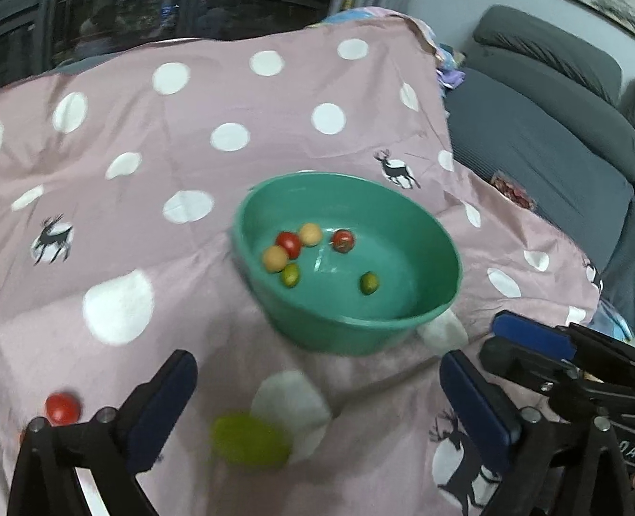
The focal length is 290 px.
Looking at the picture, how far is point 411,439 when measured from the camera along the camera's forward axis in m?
0.162

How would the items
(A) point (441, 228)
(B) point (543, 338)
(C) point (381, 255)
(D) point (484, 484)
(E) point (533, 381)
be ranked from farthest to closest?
(C) point (381, 255), (A) point (441, 228), (D) point (484, 484), (B) point (543, 338), (E) point (533, 381)

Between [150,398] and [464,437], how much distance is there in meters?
0.240

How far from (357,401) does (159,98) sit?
0.557 m

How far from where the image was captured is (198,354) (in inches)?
8.04

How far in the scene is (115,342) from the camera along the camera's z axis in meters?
0.198

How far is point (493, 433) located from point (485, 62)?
3.558ft

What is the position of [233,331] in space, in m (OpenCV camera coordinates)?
(-0.065, 0.057, 0.215)

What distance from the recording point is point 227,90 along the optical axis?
0.480m

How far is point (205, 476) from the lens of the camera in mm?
146

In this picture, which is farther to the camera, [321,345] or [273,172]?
[273,172]

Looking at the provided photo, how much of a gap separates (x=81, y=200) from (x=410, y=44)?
73.4 centimetres

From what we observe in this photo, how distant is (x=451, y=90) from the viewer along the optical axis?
68.9 centimetres

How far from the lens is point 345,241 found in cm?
33.1

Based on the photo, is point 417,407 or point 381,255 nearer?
point 417,407

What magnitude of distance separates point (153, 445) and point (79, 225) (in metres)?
0.360

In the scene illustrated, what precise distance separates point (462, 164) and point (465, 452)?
2.142 feet

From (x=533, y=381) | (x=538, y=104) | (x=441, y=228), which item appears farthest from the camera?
(x=538, y=104)

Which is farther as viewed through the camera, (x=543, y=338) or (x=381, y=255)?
(x=381, y=255)

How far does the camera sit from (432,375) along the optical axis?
0.671 feet

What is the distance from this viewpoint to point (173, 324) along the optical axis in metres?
0.221

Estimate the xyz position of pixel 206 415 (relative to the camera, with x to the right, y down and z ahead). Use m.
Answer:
(-0.081, 0.113, 0.178)

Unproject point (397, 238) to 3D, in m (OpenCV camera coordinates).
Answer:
(0.094, -0.024, 0.335)
